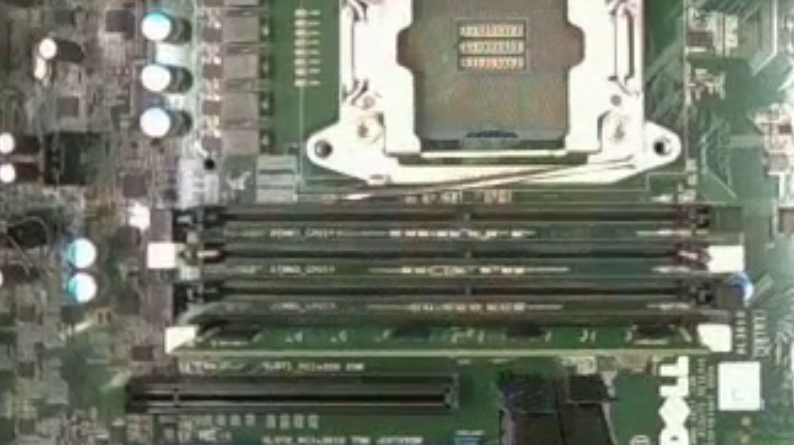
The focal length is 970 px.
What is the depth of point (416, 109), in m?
0.269
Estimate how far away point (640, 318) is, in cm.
26.8
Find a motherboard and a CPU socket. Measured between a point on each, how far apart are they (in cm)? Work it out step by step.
Motherboard: pixel (389, 92), depth ≈ 26.6 cm
CPU socket: pixel (487, 20), depth ≈ 27.0 cm
Difference in the image plane ≈ 3.3 cm
Depth difference = 27.0 - 26.6 = 0.4 cm
Total distance = √(difference in the image plane² + depth difference²) = √(3.3² + 0.4²) = 3.3 cm
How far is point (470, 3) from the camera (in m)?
0.270
